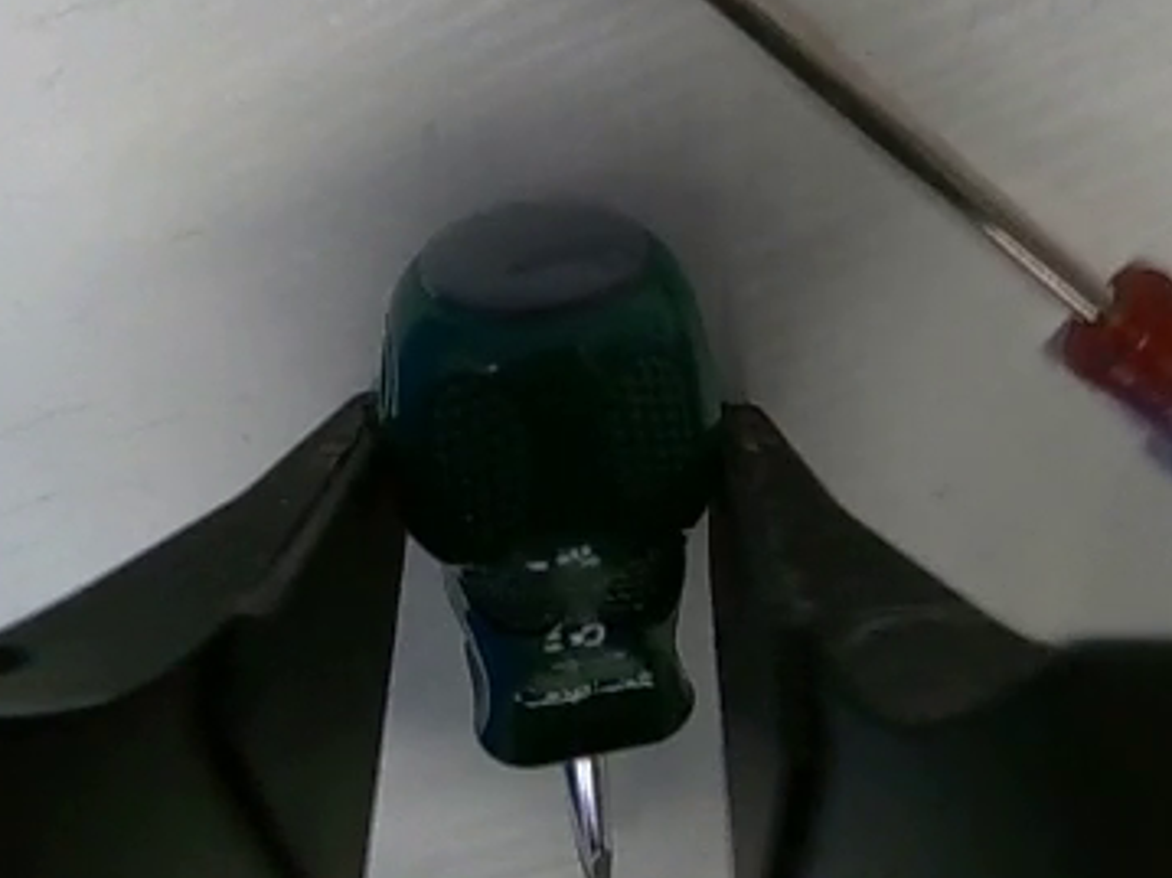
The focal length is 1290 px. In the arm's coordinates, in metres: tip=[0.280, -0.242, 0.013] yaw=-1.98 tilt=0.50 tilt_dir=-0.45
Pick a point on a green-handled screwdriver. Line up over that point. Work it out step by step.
Green-handled screwdriver: at (546, 406)
Where the gripper would land: (559, 430)
Gap right in the image: about 0.000 m
Gap up in the image: about 0.016 m
Image right, in the arm's axes = (cos(yaw), sin(yaw)) = (cos(-1.98), sin(-1.98)) = (-0.398, -0.917)
Image up, in the arm's axes = (-sin(yaw), cos(yaw)) = (0.917, -0.398)
Move = gap right * image right + gap up * image up = 0.000 * (-0.398, -0.917) + 0.016 * (0.917, -0.398) = (0.015, -0.006) m
New position = tip + move = (0.280, -0.242) + (0.015, -0.006) = (0.295, -0.248) m
Length of the move = sqrt(0.015^2 + (-0.006)^2) = 0.016 m
Lined up to begin with (within 0.02 m)? 0.016 < 0.02, so yes
